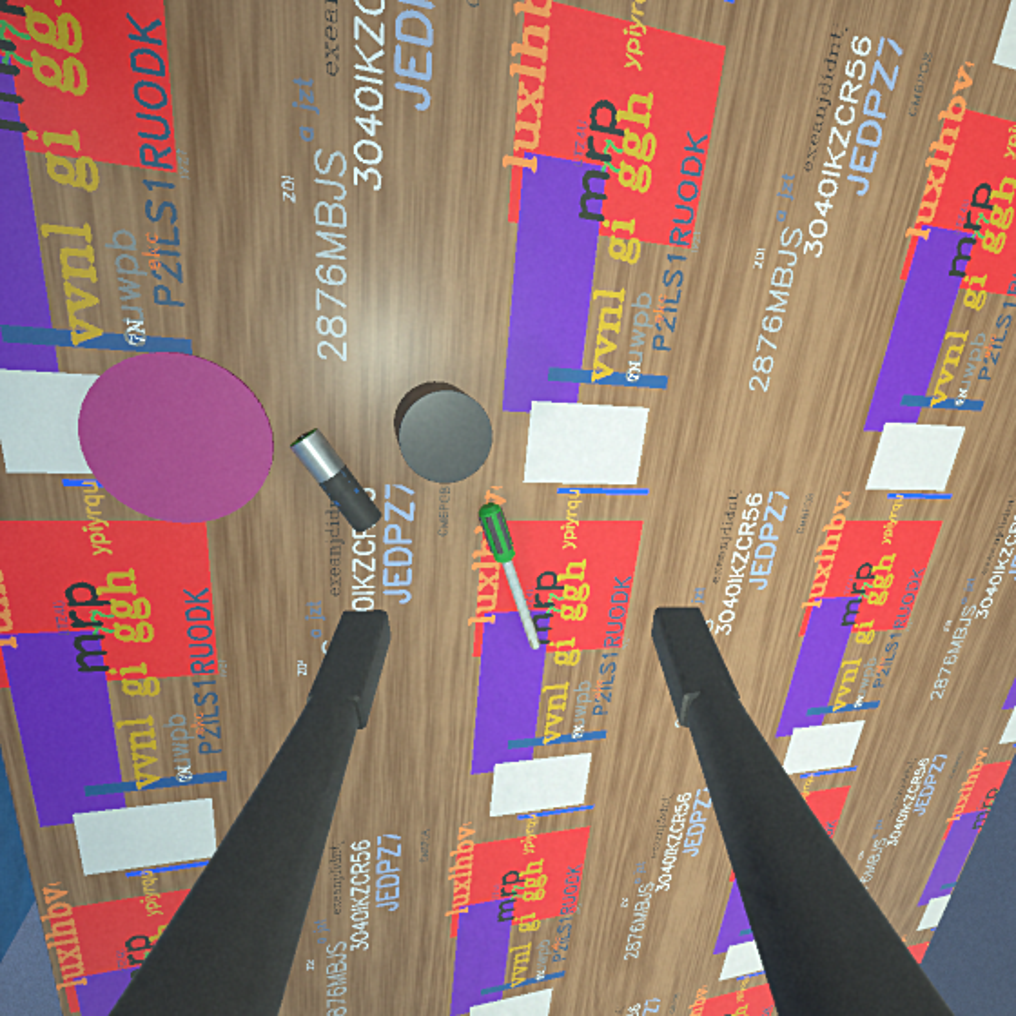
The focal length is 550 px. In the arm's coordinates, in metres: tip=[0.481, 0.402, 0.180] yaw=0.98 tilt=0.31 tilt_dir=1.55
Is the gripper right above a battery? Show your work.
Battery: pixel (336, 479)
Going straight down, the gripper lands at: (413, 420)
Error right in the image ≈ -0.048 m
Error up in the image ≈ -0.040 m
Image right, in the arm's axes = (cos(yaw), sin(yaw)) = (cos(0.98), sin(0.98)) = (0.557, 0.830)
Image up, in the arm's axes = (-sin(yaw), cos(yaw)) = (-0.830, 0.557)
Move = error right · image right + error up · image up = -0.048 · (0.557, 0.830) + (-0.040) · (-0.830, 0.557) = (0.006, -0.062) m
Target = tip + move = (0.481, 0.402) + (0.006, -0.062) = (0.487, 0.340) m
Length of the move = √(0.006² + (-0.062)²) = 0.062 m
Lined up (within 0.02 m)? 0.062 ≥ 0.02, so no
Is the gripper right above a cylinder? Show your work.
Cylinder: pixel (441, 432)
Going straight down, the gripper lands at: (413, 420)
Error right in the image ≈ 0.016 m
Error up in the image ≈ -0.009 m
Image right, in the arm's axes = (cos(yaw), sin(yaw)) = (cos(0.98), sin(0.98)) = (0.557, 0.830)
Image up, in the arm's axes = (-sin(yaw), cos(yaw)) = (-0.830, 0.557)
Move = error right · image right + error up · image up = 0.016 · (0.557, 0.830) + (-0.009) · (-0.830, 0.557) = (0.016, 0.008) m
Target = tip + move = (0.481, 0.402) + (0.016, 0.008) = (0.497, 0.410) m
Length of the move = √(0.016² + 0.008²) = 0.018 m
Lined up (within 0.02 m)? 0.018 < 0.02, so yes
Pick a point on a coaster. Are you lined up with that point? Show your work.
Coaster: pixel (176, 438)
Going straight down, the gripper lands at: (413, 420)
Error right in the image ≈ -0.138 m
Error up in the image ≈ -0.010 m
Image right, in the arm's axes = (cos(yaw), sin(yaw)) = (cos(0.98), sin(0.98)) = (0.557, 0.830)
Image up, in the arm's axes = (-sin(yaw), cos(yaw)) = (-0.830, 0.557)
Move = error right · image right + error up · image up = -0.138 · (0.557, 0.830) + (-0.010) · (-0.830, 0.557) = (-0.069, -0.120) m
Target = tip + move = (0.481, 0.402) + (-0.069, -0.120) = (0.412, 0.282) m
Length of the move = √((-0.069)² + (-0.120)²) = 0.138 m
Lined up (within 0.02 m)? 0.138 ≥ 0.02, so no
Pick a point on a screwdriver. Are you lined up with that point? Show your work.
Screwdriver: pixel (503, 554)
Going straight down, the gripper lands at: (413, 420)
Error right in the image ≈ 0.059 m
Error up in the image ≈ -0.106 m
Image right, in the arm's axes = (cos(yaw), sin(yaw)) = (cos(0.98), sin(0.98)) = (0.557, 0.830)
Image up, in the arm's axes = (-sin(yaw), cos(yaw)) = (-0.830, 0.557)
Move = error right · image right + error up · image up = 0.059 · (0.557, 0.830) + (-0.106) · (-0.830, 0.557) = (0.121, -0.010) m
Target = tip + move = (0.481, 0.402) + (0.121, -0.010) = (0.602, 0.392) m
Length of the move = √(0.121² + (-0.010)²) = 0.121 m
Lined up (within 0.02 m)? 0.121 ≥ 0.02, so no
